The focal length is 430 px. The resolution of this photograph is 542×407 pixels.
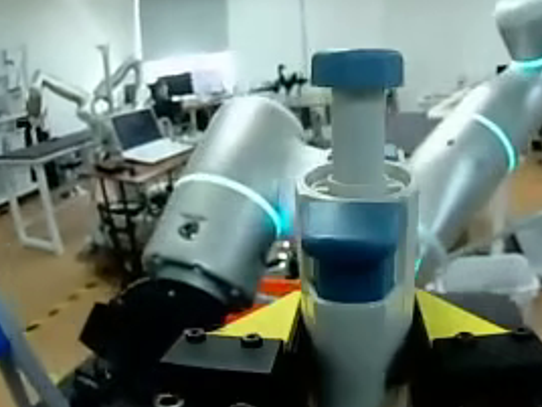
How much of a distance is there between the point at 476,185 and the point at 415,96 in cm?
483.2

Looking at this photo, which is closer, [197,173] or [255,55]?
[197,173]

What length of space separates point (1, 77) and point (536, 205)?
18.162 feet

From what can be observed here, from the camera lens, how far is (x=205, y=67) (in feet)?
19.04

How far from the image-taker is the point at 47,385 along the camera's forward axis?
38.2cm

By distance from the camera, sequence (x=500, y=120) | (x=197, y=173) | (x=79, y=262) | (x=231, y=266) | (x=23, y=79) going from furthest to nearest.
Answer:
(x=23, y=79), (x=79, y=262), (x=500, y=120), (x=197, y=173), (x=231, y=266)

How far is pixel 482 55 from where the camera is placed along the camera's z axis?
14.424 ft

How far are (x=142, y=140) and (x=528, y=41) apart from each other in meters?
2.26

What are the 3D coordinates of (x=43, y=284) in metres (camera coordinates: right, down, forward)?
(-1.532, 0.583, 2.562)

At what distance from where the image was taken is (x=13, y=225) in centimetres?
368.2

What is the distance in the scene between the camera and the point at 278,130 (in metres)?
0.39

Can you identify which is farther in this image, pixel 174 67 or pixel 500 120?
pixel 174 67

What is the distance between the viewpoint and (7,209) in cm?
414.2

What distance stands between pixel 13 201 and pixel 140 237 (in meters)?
1.37

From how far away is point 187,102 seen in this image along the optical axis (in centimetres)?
541.9

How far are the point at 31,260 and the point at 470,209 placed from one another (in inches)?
129.54

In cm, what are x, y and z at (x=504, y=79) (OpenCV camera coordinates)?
(28.1, -14.5, 44.9)

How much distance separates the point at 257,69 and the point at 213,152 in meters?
5.40

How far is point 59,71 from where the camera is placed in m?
4.96

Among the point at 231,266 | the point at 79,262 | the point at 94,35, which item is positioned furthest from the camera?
the point at 94,35

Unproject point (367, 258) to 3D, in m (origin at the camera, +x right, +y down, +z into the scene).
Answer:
(0.019, 0.011, 0.086)

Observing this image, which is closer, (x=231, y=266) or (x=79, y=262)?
(x=231, y=266)

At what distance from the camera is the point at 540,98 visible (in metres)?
0.43
